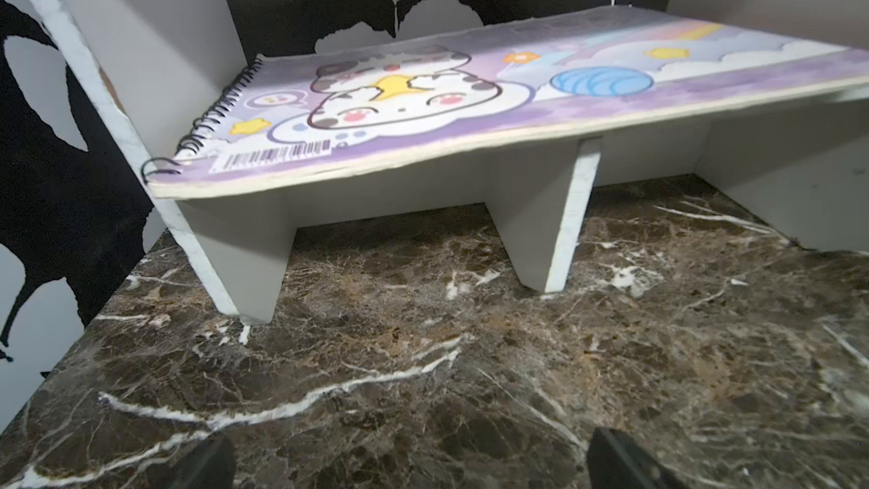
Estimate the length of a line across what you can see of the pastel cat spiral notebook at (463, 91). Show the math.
Physical size ≈ 28.0 cm
Edge pixels: (185, 136), (799, 38)
Size in pixels = √((799 − 185)² + (136 − 38)²) = 622 px
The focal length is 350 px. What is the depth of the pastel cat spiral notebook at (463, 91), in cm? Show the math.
Distance from the camera = focal length × physical size / size in pixels = 350 × 28.0 / 622 = 15.8 cm
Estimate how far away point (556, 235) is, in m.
0.183
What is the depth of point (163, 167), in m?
0.137
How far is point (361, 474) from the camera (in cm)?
16.9
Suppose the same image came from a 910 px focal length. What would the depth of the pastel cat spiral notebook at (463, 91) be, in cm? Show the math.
Distance from the camera = focal length × physical size / size in pixels = 910 × 28.0 / 622 = 41.0 cm
